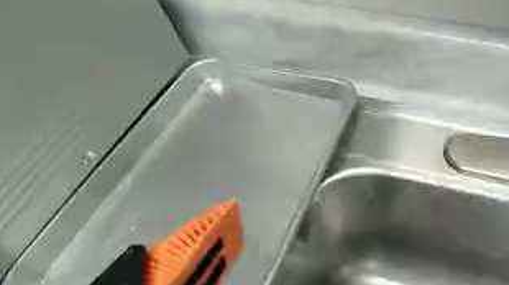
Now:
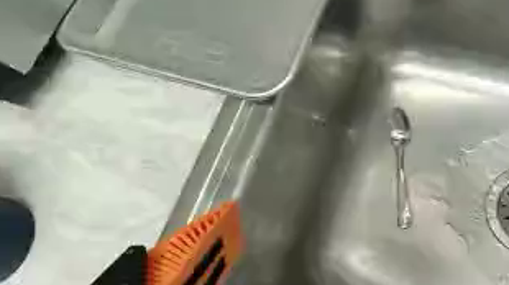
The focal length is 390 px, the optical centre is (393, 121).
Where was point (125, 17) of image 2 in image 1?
[77, 258]
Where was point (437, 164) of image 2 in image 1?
out of view
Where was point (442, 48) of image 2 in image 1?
[404, 262]
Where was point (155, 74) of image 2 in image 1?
out of view
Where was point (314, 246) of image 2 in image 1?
out of view
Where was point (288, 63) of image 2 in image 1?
out of view
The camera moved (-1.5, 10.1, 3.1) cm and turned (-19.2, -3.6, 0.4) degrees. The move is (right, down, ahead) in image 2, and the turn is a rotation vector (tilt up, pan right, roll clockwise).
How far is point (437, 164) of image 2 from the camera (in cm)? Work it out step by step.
In image 1: out of view, so can't triangulate
Depth ≈ 50.0 cm
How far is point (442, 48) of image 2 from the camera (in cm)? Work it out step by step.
In image 1: (404, 262)
Lens distortion: small
Corrected for the turn = (404, 262) rotated by (19.2, 3.6, -0.4) degrees = (428, 126)
Shift in y = 126 − 48 = 78 px
Pixels from centre = 126 − 121 = 5 px
Depth = (focal length × move down − pixels from centre × move ahead) ÷ shift = (390 × 10.1 − 5 × 3.1) ÷ 78 = (3939 − 15.5) ÷ 78 = 3923.5 ÷ 78 = 50.3 cm
